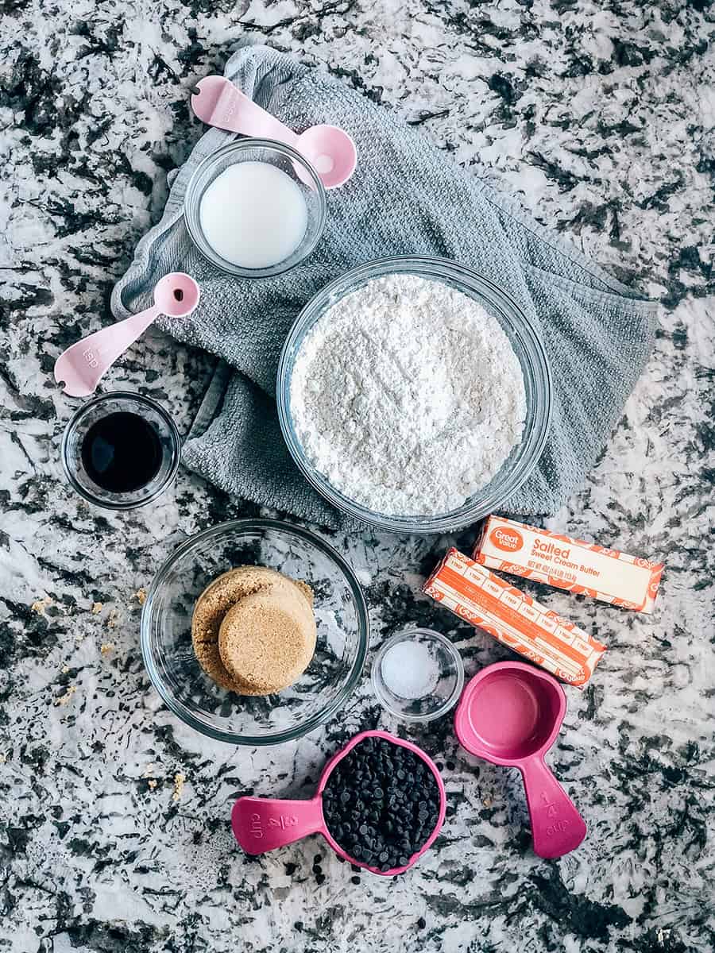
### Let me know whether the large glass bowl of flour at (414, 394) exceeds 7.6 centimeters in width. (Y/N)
Y

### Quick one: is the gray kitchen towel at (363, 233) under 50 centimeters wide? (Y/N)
Y

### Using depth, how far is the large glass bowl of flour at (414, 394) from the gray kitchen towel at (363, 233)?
12.3 centimeters

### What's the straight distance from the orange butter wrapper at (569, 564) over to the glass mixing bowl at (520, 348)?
14.4 centimeters

